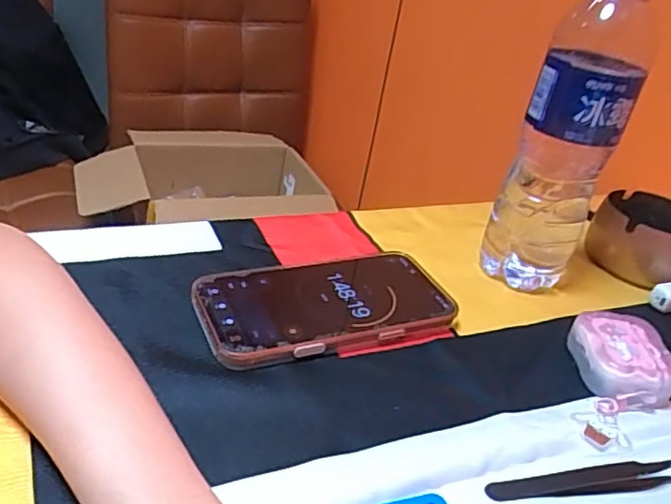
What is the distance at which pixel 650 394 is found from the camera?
1.211ft

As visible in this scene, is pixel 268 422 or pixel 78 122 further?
pixel 78 122

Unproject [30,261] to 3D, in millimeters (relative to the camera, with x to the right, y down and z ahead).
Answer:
(-161, 5, 315)

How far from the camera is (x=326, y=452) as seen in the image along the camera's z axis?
30.5 centimetres

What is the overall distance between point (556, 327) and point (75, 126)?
1.100 m

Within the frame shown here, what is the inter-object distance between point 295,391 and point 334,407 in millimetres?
24

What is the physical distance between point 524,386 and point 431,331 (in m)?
0.064

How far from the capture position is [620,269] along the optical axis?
0.518m

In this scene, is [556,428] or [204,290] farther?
[204,290]

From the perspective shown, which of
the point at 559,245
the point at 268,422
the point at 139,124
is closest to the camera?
the point at 268,422

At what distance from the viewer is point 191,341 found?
361mm

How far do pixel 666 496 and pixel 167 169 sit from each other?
0.966m

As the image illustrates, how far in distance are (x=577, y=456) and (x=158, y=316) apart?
0.253m

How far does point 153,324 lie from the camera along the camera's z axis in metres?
0.372

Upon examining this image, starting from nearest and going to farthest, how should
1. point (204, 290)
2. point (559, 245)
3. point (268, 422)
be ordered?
point (268, 422) → point (204, 290) → point (559, 245)

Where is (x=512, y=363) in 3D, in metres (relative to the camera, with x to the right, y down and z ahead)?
(0.111, 0.070, 0.395)

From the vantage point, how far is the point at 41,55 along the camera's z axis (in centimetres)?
113.8

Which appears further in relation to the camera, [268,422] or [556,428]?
[556,428]

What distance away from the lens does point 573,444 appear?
34.3cm

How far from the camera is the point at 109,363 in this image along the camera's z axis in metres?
0.273

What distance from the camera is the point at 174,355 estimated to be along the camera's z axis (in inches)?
13.64

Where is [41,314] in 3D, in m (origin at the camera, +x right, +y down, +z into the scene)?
(-0.139, 0.029, 0.283)

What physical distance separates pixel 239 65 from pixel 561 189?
93.1 centimetres
